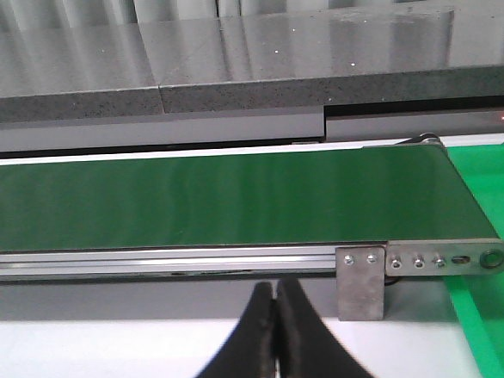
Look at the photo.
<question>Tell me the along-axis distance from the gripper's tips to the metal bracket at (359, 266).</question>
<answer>Close to 0.156 meters.</answer>
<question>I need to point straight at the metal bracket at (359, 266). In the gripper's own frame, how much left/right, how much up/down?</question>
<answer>The gripper should go 0.058 meters to the right and 0.075 meters down.</answer>
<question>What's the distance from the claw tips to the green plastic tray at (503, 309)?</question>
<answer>Distance is 0.252 meters.</answer>
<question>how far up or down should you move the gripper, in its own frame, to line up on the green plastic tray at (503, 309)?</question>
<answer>Shift 0.111 meters down.</answer>
